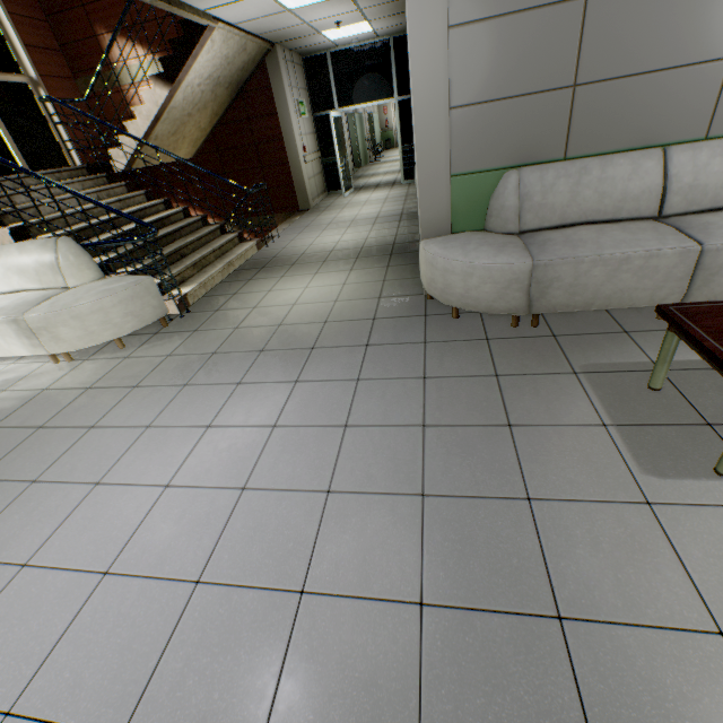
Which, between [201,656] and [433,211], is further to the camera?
[433,211]

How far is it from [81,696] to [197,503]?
32.2 inches

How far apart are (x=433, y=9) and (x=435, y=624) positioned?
3762 millimetres

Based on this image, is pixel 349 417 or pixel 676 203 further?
pixel 676 203

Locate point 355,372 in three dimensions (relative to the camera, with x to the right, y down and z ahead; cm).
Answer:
(-5, 8, 285)

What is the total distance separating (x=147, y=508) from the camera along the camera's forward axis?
2.03 m

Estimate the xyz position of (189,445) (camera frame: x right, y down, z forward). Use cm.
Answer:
(-115, 56, 242)

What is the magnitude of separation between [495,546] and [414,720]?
2.23ft

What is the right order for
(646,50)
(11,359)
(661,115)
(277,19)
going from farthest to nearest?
(277,19) > (11,359) > (661,115) > (646,50)

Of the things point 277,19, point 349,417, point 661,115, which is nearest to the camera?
point 349,417

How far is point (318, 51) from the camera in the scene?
29.6ft

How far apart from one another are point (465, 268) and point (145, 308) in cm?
332

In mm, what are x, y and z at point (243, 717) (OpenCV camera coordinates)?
(-400, 1207, 1225)

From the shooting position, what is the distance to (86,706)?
132 cm

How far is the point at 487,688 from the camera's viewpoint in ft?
3.92

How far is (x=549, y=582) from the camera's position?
1424 mm

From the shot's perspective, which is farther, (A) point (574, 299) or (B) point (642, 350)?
(A) point (574, 299)

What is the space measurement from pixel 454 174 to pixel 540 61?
3.04ft

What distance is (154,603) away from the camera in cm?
159

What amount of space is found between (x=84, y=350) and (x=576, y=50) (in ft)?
17.4

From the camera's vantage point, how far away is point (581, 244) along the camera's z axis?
269cm

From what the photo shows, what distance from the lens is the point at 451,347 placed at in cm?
293

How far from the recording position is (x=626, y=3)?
97.7 inches
